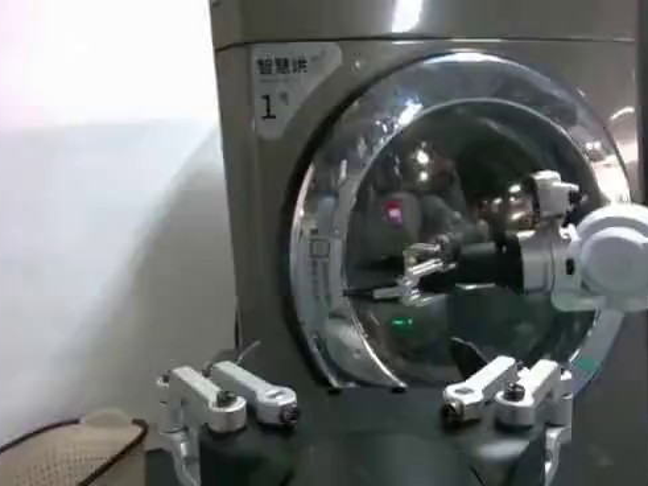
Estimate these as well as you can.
Operator: Depth estimate for point (40,85), please.
a. 274.3 centimeters
b. 175.7 centimeters
c. 112.5 centimeters
d. 72.1 centimeters
Robot: c
Operator: Tell me the distance from the viewpoint to point (403,300).
a. 23.5 centimeters
b. 11.9 centimeters
c. 92.5 centimeters
d. 46.7 centimeters
Robot: d
Operator: If you measured from the camera, would point (616,370) or point (392,131) be closer?
a. point (392,131)
b. point (616,370)
Robot: a
Operator: Which is the more distant of point (166,227) and point (123,419)?
a. point (166,227)
b. point (123,419)
Robot: a
Operator: How much distance lies between point (40,85) and point (166,227), point to point?
a. 69.8 centimeters
b. 46.6 centimeters
Robot: b
